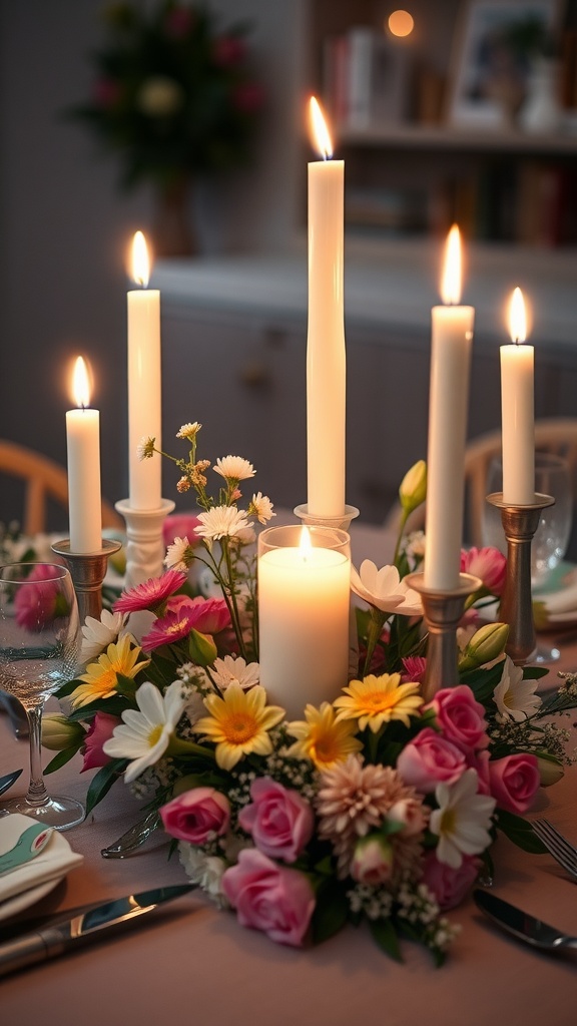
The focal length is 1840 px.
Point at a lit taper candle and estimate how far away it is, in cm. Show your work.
Location: (326, 331)
Opposite edges: (314, 96), (326, 515)
Size in the image = √((326 − 314)² + (515 − 96)²) = 419 px
Real size ≈ 27.2 cm
Depth = focal length × real size / size in the image = 1840 × 27.2 / 419 = 119.4 cm
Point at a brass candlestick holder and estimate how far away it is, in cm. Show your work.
Location: (520, 573)
Opposite edges: (518, 661), (520, 506)
Size in the image = √((520 − 518)² + (661 − 506)²) = 155 px
Real size ≈ 10.3 cm
Depth = focal length × real size / size in the image = 1840 × 10.3 / 155 = 122.3 cm
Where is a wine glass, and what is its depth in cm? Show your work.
Location: (545, 530)
Opposite edges: (535, 455), (543, 661)
Size in the image = √((543 − 535)² + (661 − 455)²) = 206 px
Real size ≈ 17.7 cm
Depth = focal length × real size / size in the image = 1840 × 17.7 / 206 = 158.1 cm
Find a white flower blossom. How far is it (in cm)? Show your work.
Location: (461, 819)
Opposite edges: (454, 868), (469, 768)
Size in the image = √((469 − 454)² + (868 − 768)²) = 101 px
Real size ≈ 5.8 cm
Depth = focal length × real size / size in the image = 1840 × 5.8 / 101 = 105.7 cm
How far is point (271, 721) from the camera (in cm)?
108.4
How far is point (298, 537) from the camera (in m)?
1.141
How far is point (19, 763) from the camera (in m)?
1.297
